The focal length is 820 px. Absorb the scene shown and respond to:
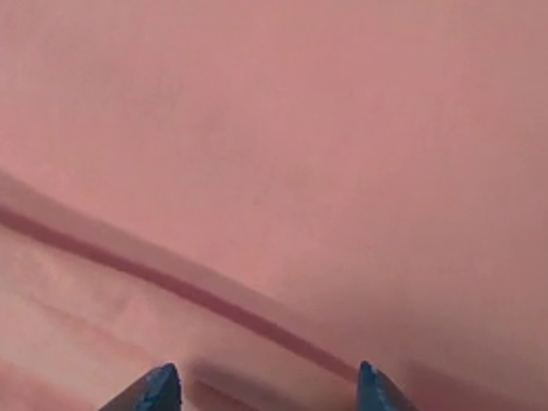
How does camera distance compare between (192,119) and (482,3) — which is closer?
(482,3)

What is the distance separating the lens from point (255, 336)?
17.0cm

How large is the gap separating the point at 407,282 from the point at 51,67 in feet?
0.287

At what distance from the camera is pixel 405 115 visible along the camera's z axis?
0.156 m

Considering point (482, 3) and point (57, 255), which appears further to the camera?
point (57, 255)

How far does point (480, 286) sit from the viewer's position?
15.6 centimetres

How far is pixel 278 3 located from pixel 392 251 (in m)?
0.053

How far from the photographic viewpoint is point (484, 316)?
0.157m

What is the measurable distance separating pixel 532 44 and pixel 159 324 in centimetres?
9.3

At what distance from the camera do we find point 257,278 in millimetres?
170

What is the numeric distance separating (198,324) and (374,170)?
49 mm

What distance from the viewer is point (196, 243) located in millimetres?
173

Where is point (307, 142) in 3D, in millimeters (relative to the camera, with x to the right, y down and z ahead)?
(7, -12, 163)

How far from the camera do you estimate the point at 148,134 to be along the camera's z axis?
0.568 ft

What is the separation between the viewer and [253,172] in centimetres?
16.7

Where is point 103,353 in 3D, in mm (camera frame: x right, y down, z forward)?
(-38, 33, 179)

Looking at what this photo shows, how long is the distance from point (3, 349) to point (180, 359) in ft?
0.148

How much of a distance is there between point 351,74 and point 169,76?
0.038 meters

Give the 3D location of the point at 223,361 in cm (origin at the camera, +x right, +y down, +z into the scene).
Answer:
(-1.1, 3.3, 17.1)

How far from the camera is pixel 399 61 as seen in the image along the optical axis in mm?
156
